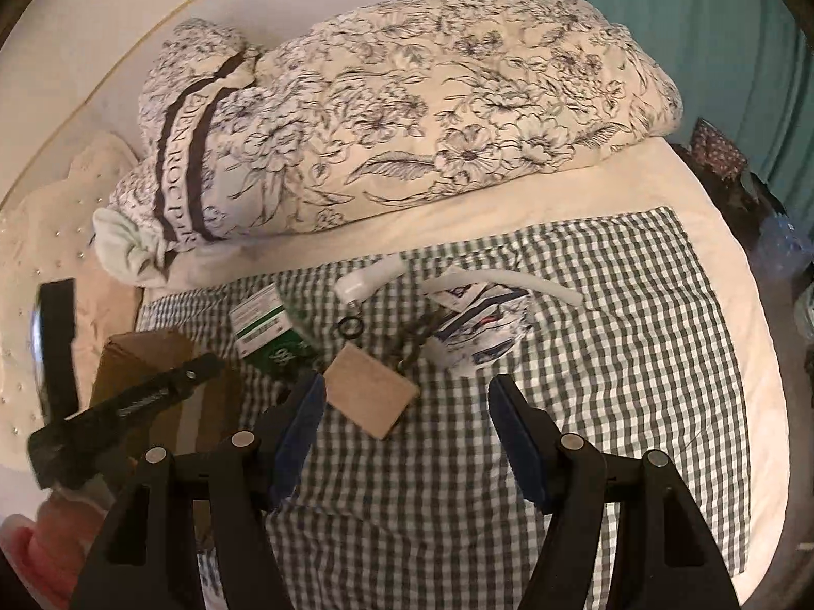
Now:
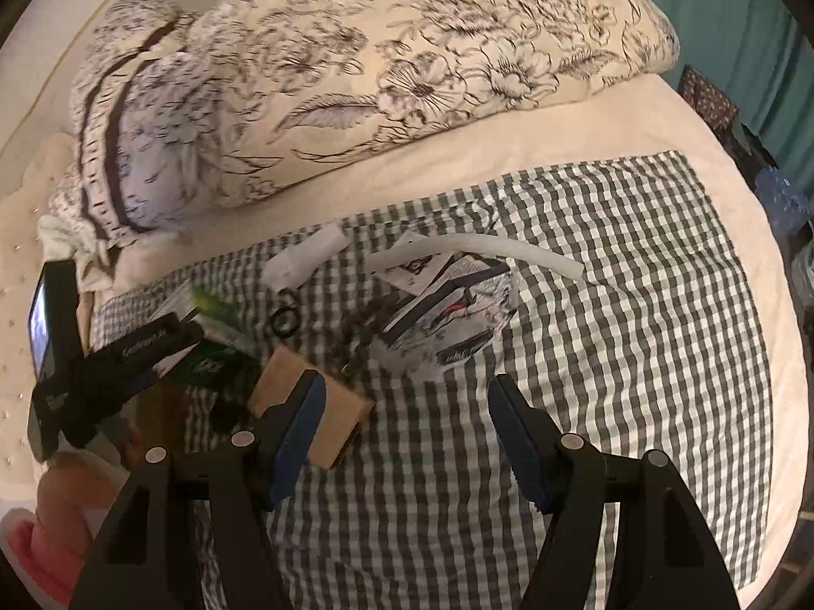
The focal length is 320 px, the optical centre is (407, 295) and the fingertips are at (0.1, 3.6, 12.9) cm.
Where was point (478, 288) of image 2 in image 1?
[507, 305]
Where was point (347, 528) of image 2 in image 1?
[388, 494]
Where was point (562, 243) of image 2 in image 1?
[568, 279]
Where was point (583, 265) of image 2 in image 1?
[583, 296]
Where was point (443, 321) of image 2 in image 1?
[479, 330]
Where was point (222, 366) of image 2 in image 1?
[293, 357]
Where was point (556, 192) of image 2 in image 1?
[566, 241]
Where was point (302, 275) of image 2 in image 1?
[368, 292]
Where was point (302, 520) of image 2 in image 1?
[348, 487]
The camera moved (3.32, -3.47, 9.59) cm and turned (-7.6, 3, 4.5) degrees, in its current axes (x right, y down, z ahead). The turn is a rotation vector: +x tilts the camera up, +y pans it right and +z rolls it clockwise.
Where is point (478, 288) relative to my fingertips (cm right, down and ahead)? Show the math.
Same point in image 1: (507, 305)
Lens distortion: small
Without the rotation = (507, 305) rotated by (7.6, -3, -4.5) degrees = (488, 255)
Disparity in y = 255 - 288 = -33 px
Pixels from centre = 255 - 295 = -40 px
Depth = (focal length * move down - pixels from centre * move ahead) / disparity = (320 * (-3.47) - (-40) * 9.59) / (-33) = (-1110.4 - (-383.6)) / (-33) = -726.8 / (-33) = 22.0 cm
Right of the camera = (x - centre x) * depth / focal length = (478 - 407) * 22.0 / 320 = 4.9 cm
Down from the camera = (y - centre y) * depth / focal length = (288 - 295) * 22.0 / 320 = -0.5 cm
From the fingertips = (right, down, depth) - fingertips = (4.9, -0.5, 22.0) - (0.1, 3.6, 12.9) = (4.8, -4.1, 9.1) cm
Would closing now pinch that exact spot? no
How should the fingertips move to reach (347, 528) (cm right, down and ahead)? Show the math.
Same point in image 1: (388, 494)
Lens distortion: too large to triangulate
Estimated depth: about 23.4 cm
Right of the camera: about -5.6 cm
Down from the camera: about 21.6 cm
From the fingertips = (right, down, depth) - fingertips = (-5.6, 21.6, 23.4) - (0.1, 3.6, 12.9) = (-5.7, 18.0, 10.5) cm
Would closing now pinch that exact spot? no
